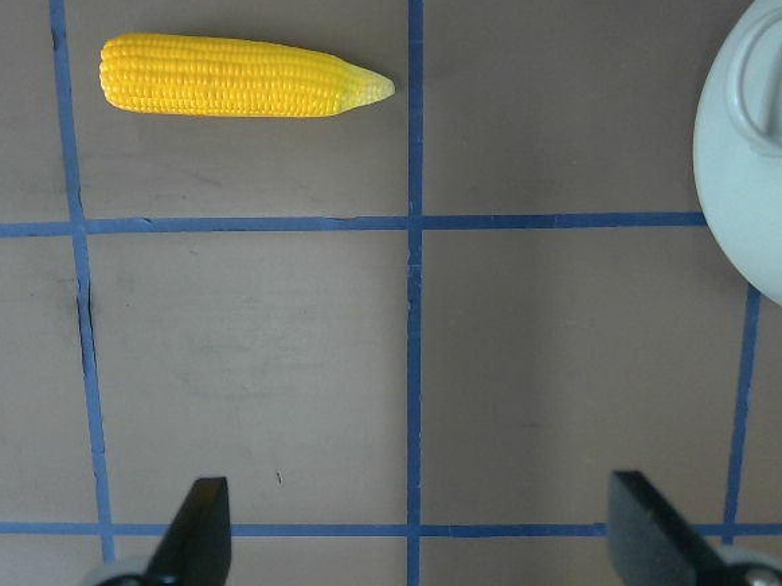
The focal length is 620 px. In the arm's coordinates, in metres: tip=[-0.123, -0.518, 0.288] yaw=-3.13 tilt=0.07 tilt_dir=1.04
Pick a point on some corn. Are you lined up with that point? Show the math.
Corn: at (242, 75)
Where the gripper would land: (396, 280)
Offset right in the image ≈ -0.093 m
Offset up in the image ≈ 0.136 m
Image right, in the arm's axes = (cos(yaw), sin(yaw)) = (cos(-3.13), sin(-3.13)) = (-1.000, -0.012)
Image up, in the arm's axes = (-sin(yaw), cos(yaw)) = (0.012, -1.000)
Move = offset right × image right + offset up × image up = -0.093 × (-1.000, -0.012) + 0.136 × (0.012, -1.000) = (0.095, -0.135) m
New position = tip + move = (-0.123, -0.518) + (0.095, -0.135) = (-0.028, -0.653) m
Length of the move = √(0.095² + (-0.135)²) = 0.165 m
Lined up (within 0.02 m)? 0.165 ≥ 0.02, so no
